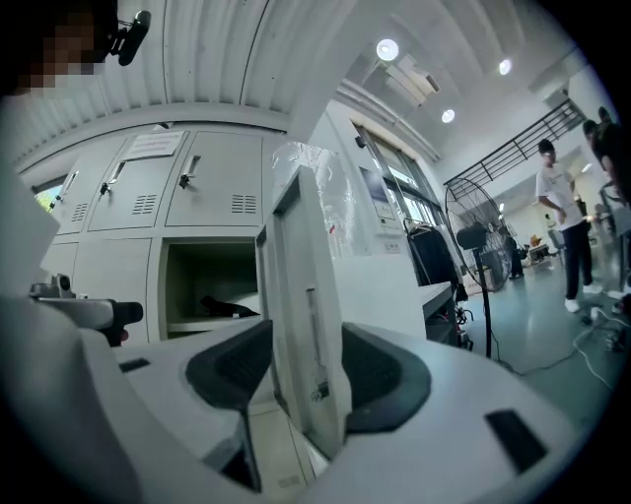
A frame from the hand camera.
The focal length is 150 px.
The door at pixel (307, 295): more than 100 millimeters from the lens or not? -> Yes
In the actual world, point (308, 283) is how far from the door at pixel (307, 295) (mm)? -> Around 17 millimeters
Estimate, in the real 3D scene, the distance from point (309, 271) to point (308, 217). (Unit: mm) -> Around 60 millimeters
How far into the scene is point (309, 271), counting from the camera (mm)? -> Around 166 millimeters
As seen in the photo, which lies farther from the camera: point (257, 342) or point (308, 217)? -> Point (308, 217)
Estimate the distance between the camera and point (199, 201). (Unit: mm) -> Around 342 millimeters
In this picture, how far from the camera is point (181, 257) (mm)? -> Around 406 millimeters
I want to know how far point (241, 273) is from the camera. (Unit: mm) -> Around 690 millimeters
